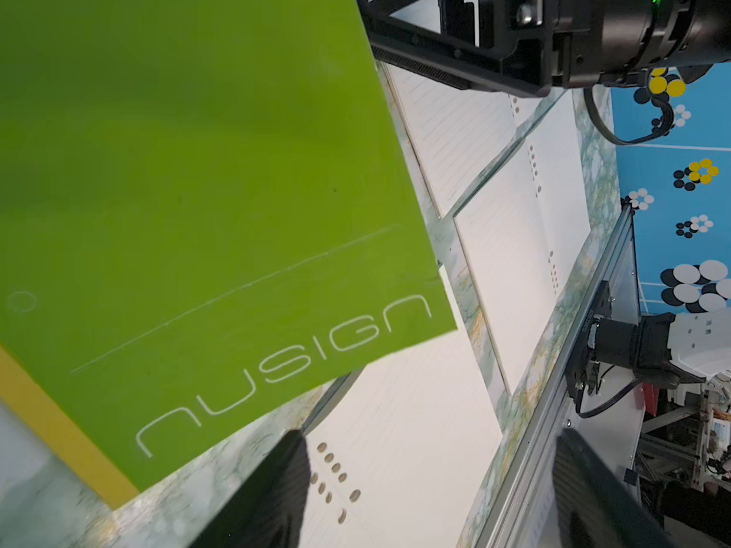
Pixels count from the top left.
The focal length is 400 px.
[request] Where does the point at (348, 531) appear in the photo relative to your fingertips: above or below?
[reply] below
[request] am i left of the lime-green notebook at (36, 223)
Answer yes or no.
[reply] no
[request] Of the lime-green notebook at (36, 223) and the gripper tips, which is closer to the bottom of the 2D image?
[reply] the gripper tips
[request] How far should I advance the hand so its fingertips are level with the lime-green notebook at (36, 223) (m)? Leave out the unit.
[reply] 0.052
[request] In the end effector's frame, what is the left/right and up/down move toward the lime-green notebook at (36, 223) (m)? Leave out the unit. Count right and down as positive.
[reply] (-0.124, -0.031)
